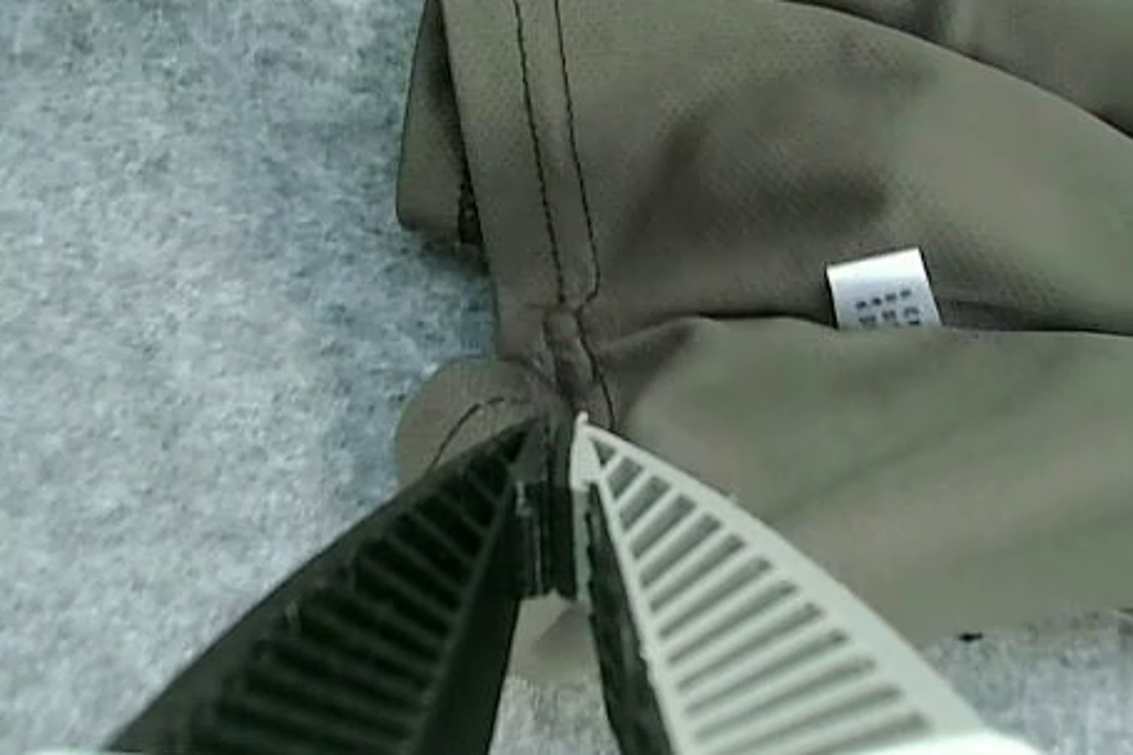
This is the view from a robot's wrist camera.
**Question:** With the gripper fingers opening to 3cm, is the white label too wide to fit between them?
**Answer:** no

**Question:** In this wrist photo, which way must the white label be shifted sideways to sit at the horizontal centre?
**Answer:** left

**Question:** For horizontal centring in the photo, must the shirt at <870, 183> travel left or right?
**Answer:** left

